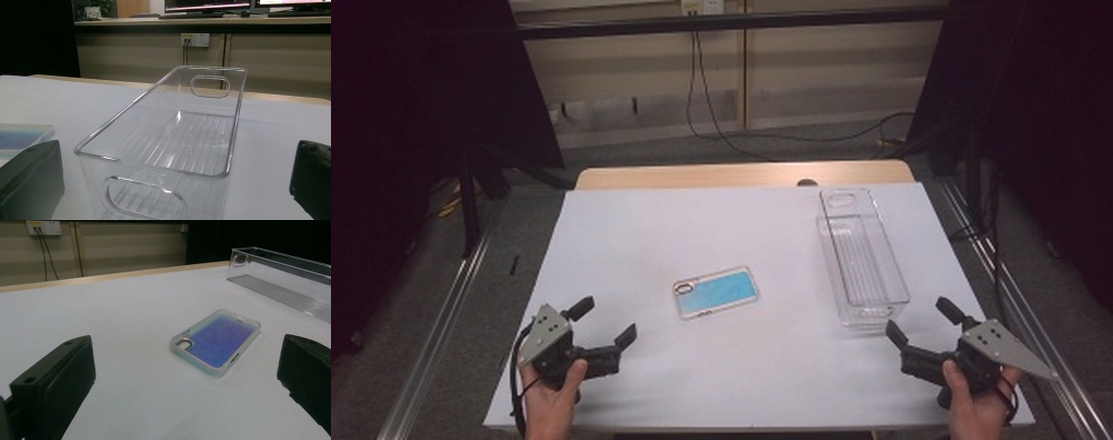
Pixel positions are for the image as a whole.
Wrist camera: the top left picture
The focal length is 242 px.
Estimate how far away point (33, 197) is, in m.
0.071
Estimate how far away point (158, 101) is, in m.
0.293
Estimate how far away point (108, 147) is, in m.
0.197
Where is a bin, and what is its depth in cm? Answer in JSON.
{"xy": [171, 152], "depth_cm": 28.6}
